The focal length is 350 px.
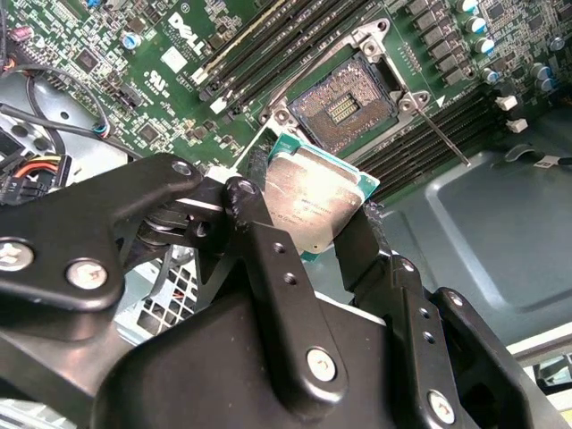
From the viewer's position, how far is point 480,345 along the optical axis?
0.096m

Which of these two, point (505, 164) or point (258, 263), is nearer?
point (258, 263)

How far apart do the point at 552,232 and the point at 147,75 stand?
26.4cm

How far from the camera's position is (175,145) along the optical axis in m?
0.263

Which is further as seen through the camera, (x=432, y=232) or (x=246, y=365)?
(x=432, y=232)

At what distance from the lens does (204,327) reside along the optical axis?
6.7 centimetres

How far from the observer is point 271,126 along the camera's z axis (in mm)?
241

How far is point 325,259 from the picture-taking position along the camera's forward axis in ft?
0.990

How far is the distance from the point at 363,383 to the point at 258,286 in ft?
0.096

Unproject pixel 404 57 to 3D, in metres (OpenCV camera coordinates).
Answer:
(0.077, -0.100, 0.226)

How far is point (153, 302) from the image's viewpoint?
0.949 feet

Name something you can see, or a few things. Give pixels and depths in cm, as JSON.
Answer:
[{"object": "motherboard", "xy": [153, 107], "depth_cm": 24.7}, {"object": "cpu", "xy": [313, 201], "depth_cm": 14.5}]

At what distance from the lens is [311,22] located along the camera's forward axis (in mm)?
214

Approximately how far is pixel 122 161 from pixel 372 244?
230 millimetres

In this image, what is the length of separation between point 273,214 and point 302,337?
3.34 inches

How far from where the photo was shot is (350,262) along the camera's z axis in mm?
138

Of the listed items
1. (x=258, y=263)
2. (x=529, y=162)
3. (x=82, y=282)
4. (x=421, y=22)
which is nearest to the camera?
(x=82, y=282)

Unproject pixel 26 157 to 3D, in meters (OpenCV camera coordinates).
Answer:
(-0.159, -0.034, 0.216)
